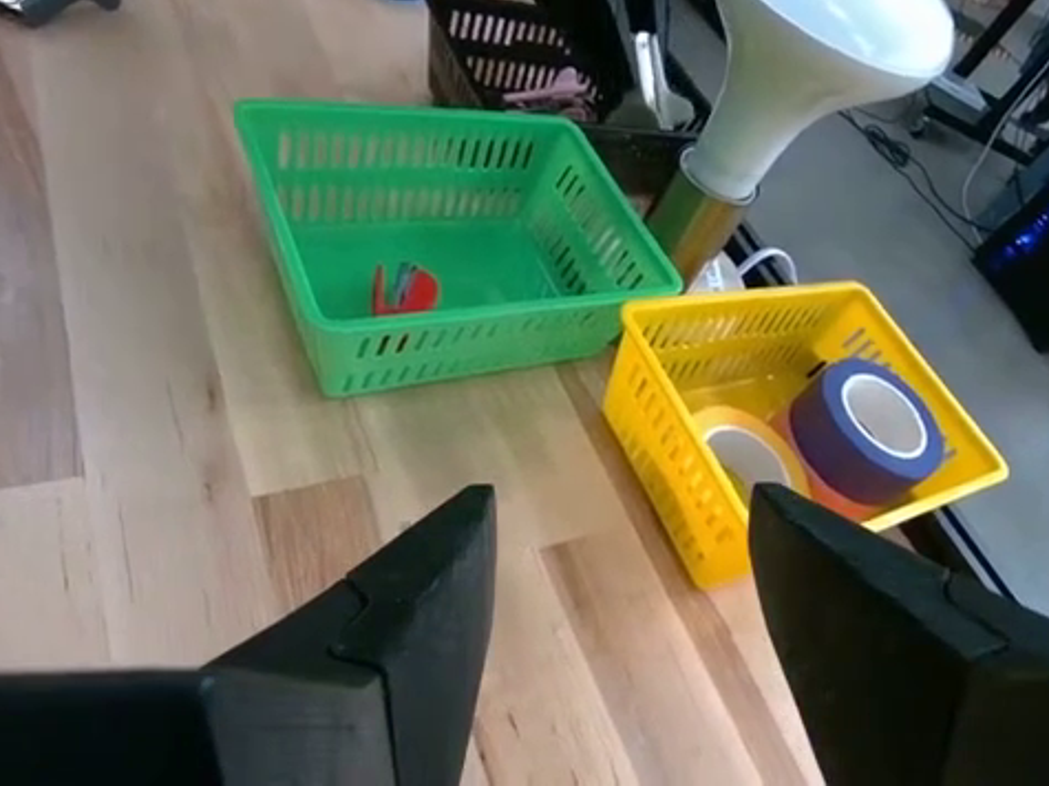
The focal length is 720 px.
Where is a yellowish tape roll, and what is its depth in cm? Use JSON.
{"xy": [756, 453], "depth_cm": 29.8}
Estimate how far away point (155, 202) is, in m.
0.291
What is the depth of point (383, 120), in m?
0.291
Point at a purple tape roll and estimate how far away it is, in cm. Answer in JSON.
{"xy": [864, 425], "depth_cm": 29.9}
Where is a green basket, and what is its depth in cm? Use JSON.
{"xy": [471, 193], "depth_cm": 33.7}
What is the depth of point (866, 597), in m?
0.073
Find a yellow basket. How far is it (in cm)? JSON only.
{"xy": [732, 347], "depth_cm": 33.2}
